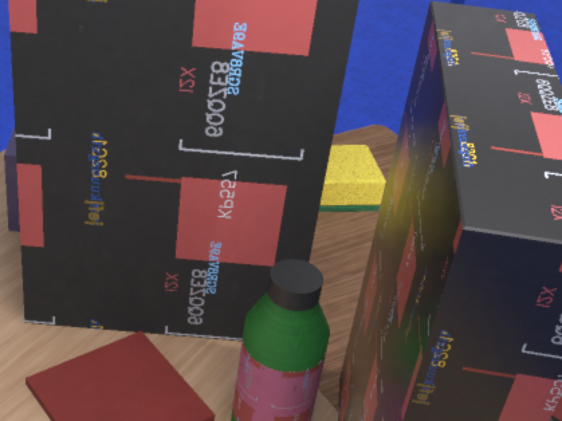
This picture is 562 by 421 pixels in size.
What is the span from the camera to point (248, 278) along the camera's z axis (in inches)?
23.79

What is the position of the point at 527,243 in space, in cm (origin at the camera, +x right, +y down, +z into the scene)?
(8.0, 1.1, 30.6)

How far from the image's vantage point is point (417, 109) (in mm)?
451

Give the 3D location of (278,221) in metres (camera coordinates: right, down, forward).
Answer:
(-0.002, 0.007, 0.578)

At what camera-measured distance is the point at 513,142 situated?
0.355 meters

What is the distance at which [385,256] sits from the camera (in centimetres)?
48.4

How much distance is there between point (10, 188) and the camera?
681mm

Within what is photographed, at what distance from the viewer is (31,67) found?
1.664 ft

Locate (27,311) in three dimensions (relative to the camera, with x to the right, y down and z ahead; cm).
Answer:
(-17.7, 7.1, 61.5)

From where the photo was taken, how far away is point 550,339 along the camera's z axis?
1.079ft

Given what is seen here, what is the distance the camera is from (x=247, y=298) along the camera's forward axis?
614 mm

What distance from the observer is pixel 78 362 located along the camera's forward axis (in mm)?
591
